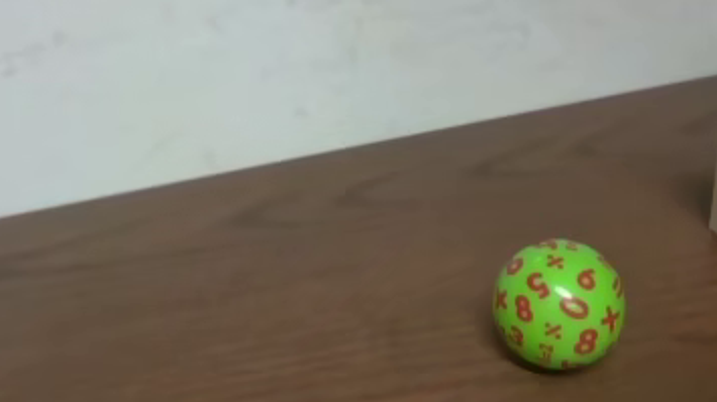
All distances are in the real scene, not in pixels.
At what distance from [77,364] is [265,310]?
0.116 metres

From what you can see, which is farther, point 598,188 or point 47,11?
point 47,11

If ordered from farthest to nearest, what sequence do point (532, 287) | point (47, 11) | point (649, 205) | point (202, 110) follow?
1. point (202, 110)
2. point (47, 11)
3. point (649, 205)
4. point (532, 287)

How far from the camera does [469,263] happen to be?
432 mm

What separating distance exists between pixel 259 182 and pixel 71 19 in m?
0.196

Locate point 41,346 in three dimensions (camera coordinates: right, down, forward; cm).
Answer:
(-20.2, 9.3, 43.3)

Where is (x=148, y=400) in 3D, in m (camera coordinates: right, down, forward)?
(-0.116, 0.111, 0.371)

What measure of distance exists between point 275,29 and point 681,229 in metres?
0.360

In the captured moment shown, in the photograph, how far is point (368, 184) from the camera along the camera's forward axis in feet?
1.818

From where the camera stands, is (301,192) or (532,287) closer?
(532,287)

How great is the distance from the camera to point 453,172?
1.800 ft

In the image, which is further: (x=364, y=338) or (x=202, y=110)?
(x=202, y=110)

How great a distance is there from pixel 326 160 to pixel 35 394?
0.310 m

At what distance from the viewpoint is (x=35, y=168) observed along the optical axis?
1.967ft

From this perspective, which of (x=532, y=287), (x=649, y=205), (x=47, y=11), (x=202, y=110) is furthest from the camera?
(x=202, y=110)

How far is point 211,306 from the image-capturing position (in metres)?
0.439

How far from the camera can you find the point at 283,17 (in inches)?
22.19

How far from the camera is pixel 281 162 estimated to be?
62.5 centimetres

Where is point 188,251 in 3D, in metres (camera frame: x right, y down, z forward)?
(-0.127, 0.039, 0.508)

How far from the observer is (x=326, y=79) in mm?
593

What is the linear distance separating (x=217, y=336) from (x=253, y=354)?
0.033 m

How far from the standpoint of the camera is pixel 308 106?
0.602 metres

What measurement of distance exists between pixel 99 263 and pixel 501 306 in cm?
33.0
